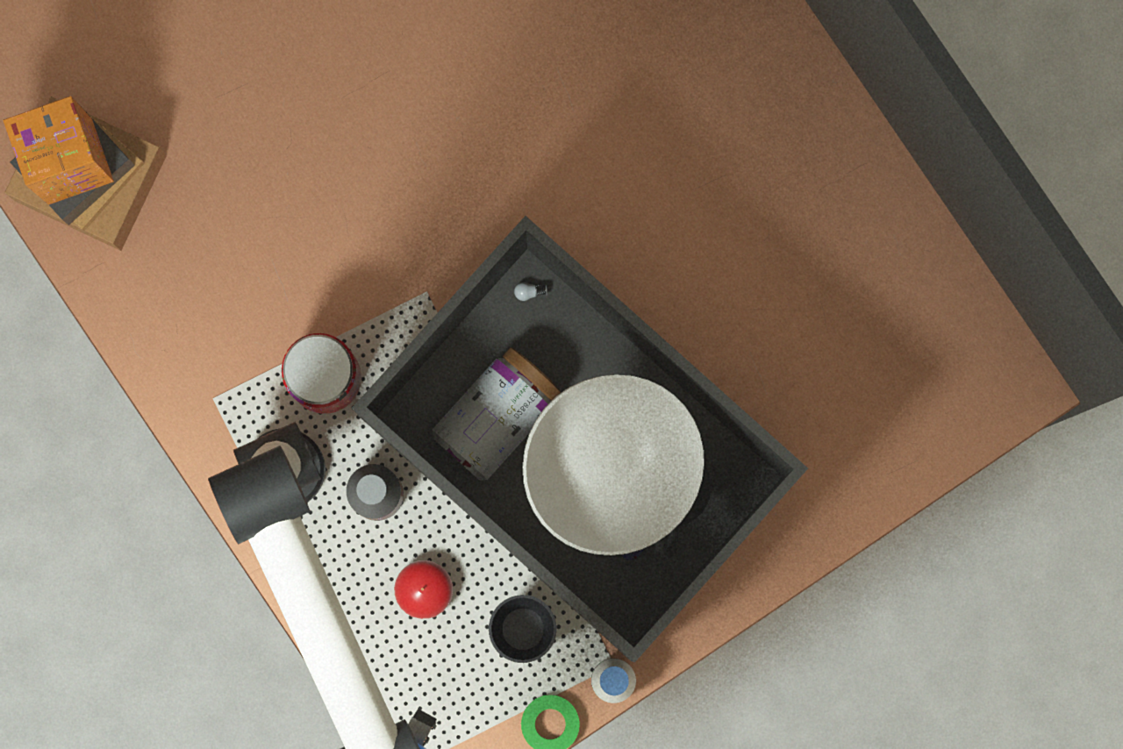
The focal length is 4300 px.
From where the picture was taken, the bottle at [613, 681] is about 4.40 metres away.
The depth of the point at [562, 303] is 4.52 metres.
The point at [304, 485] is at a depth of 4.37 metres.
